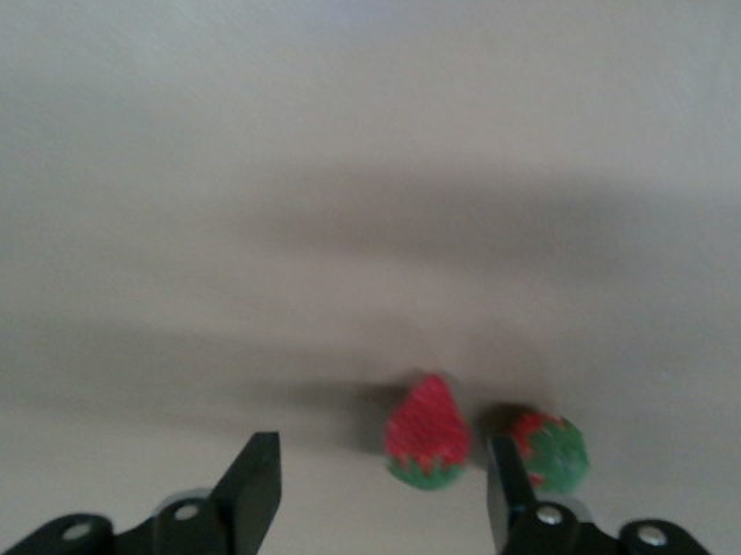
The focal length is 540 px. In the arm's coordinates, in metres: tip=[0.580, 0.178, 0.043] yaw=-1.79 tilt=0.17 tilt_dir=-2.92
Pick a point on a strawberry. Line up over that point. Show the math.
Strawberry: at (427, 434)
Going straight down, the gripper lands at: (384, 384)
Gap right in the image ≈ 0.014 m
Gap up in the image ≈ -0.010 m
Image right, in the arm's axes = (cos(yaw), sin(yaw)) = (cos(-1.79), sin(-1.79)) = (-0.217, -0.976)
Image up, in the arm's axes = (-sin(yaw), cos(yaw)) = (0.976, -0.217)
Move = gap right × image right + gap up × image up = 0.014 × (-0.217, -0.976) + (-0.010) × (0.976, -0.217) = (-0.013, -0.011) m
Goal = tip + move = (0.580, 0.178) + (-0.013, -0.011) = (0.567, 0.167) m
Length of the move = √((-0.013)² + (-0.011)²) = 0.017 m
Already lined up (within 0.02 m)? 0.017 < 0.02, so yes
